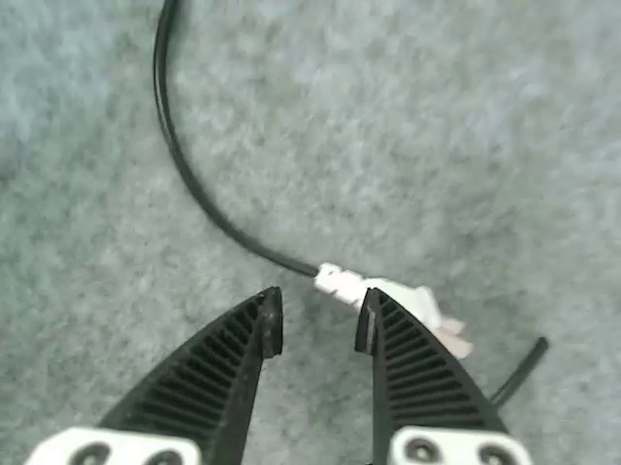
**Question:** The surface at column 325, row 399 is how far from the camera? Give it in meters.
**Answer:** 0.16 m

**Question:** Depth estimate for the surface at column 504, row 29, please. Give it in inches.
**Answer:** 7 in

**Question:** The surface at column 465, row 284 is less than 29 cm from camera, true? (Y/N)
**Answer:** Y

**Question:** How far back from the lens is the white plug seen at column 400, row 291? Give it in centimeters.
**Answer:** 16 cm

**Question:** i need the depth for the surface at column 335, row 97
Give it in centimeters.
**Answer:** 16 cm

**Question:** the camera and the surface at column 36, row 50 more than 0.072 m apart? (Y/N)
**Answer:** Y

